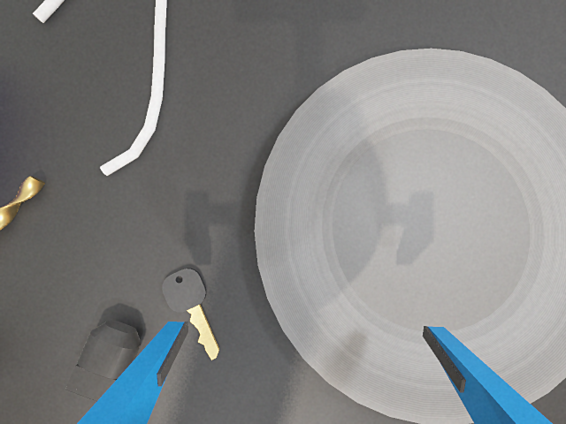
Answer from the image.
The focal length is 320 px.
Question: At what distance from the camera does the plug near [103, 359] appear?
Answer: Estimated at 16 cm.

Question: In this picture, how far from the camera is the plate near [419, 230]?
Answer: 19 cm or so.

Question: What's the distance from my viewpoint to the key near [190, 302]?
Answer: Roughly 18 cm.

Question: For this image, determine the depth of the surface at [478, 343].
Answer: About 18 cm from the camera.

